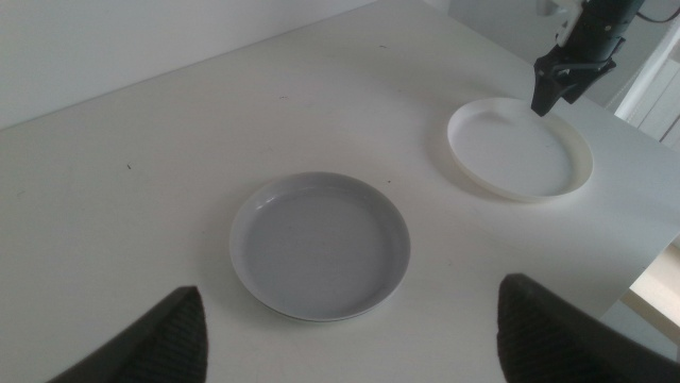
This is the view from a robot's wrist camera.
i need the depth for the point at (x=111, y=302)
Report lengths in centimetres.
about 44.6 centimetres
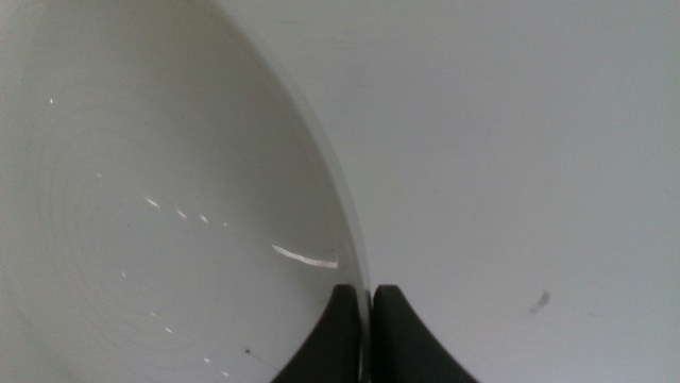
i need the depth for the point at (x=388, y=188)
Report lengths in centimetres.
about 25.1 centimetres
